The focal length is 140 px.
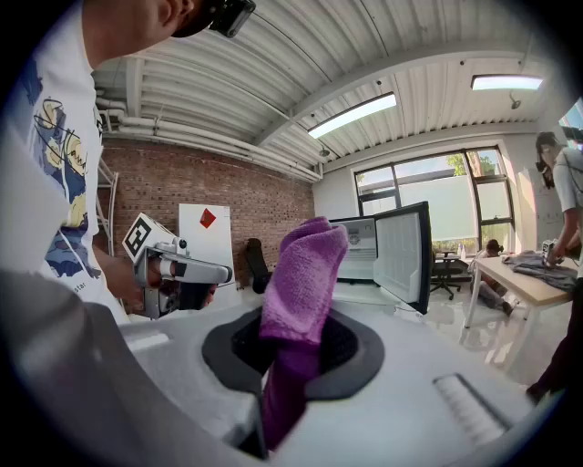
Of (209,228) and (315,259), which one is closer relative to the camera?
(315,259)

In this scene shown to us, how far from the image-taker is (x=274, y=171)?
2617mm

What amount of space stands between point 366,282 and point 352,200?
8.042 ft

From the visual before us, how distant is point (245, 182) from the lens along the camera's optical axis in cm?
213.5

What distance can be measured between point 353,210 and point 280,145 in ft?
6.604

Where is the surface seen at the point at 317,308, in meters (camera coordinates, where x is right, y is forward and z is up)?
(0.013, 0.075, -0.045)

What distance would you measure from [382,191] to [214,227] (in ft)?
10.164

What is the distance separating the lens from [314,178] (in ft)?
10.209

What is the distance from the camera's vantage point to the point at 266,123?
5.622 ft

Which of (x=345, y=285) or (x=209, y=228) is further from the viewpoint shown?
(x=209, y=228)

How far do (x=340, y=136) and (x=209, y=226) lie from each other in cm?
246.1

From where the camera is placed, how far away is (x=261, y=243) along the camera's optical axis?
2.295 metres

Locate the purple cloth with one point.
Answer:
(300, 269)

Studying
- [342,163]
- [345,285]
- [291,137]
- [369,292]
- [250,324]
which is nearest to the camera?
[250,324]

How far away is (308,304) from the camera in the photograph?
0.075 meters

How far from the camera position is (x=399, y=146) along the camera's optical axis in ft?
6.609

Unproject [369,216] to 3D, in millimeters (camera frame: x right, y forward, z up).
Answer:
(469, 807, 98)

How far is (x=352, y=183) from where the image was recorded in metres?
2.864
